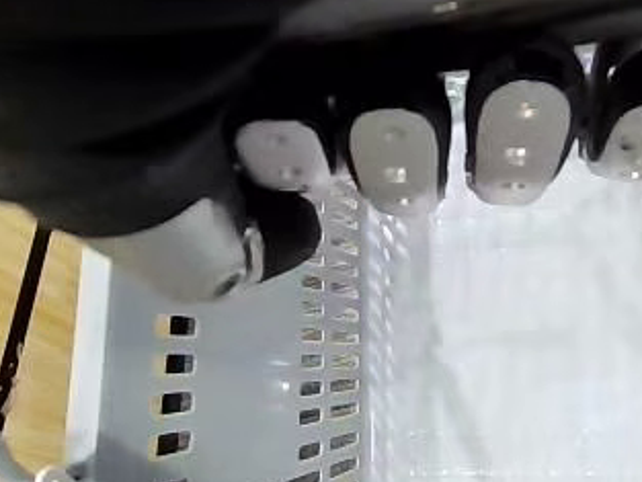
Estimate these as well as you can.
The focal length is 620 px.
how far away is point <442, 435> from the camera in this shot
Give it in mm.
354mm

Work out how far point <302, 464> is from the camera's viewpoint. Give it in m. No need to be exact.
0.31m

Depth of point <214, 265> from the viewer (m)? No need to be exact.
0.10m

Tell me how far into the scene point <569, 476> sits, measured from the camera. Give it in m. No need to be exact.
0.32m

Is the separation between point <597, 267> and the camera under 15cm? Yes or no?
No

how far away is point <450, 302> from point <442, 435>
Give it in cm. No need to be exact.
8cm

